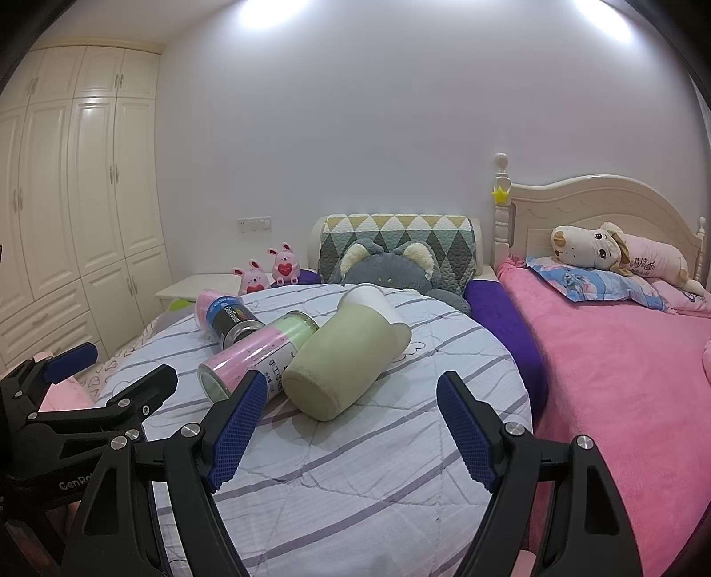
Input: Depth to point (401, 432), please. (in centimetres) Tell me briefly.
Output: The range from the camera to point (401, 432) is 21.1 cm.
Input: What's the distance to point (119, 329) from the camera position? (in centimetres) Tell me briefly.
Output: From the viewpoint of this photo, point (119, 329) is 138.7 cm away.
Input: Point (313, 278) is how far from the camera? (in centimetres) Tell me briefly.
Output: The distance from the camera to point (313, 278) is 112.4 cm.
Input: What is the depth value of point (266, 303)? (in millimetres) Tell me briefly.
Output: Measured from the camera, point (266, 303) is 500 mm away.
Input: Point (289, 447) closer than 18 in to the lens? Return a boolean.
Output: True
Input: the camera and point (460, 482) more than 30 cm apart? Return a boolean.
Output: False
